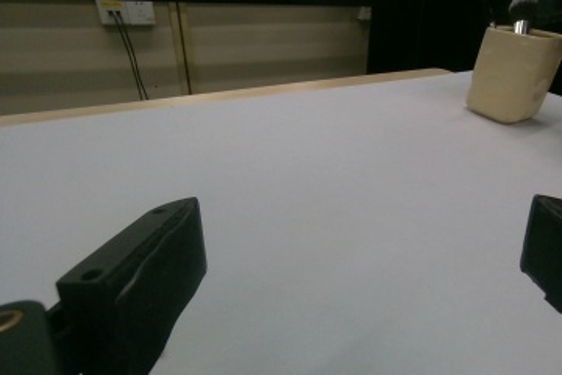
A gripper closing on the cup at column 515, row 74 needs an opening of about 9.9 cm.
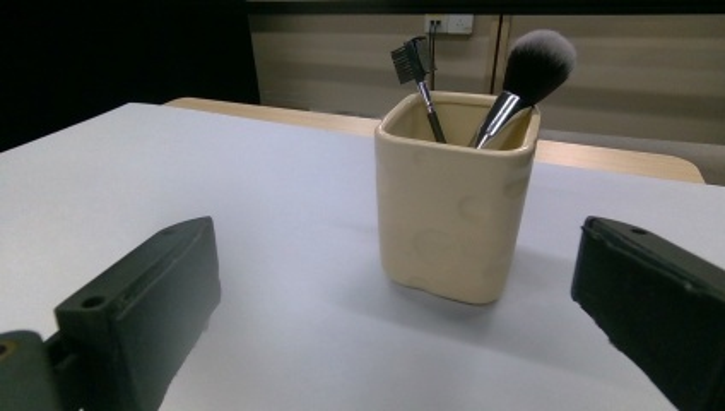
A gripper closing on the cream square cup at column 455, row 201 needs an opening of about 7.7 cm.
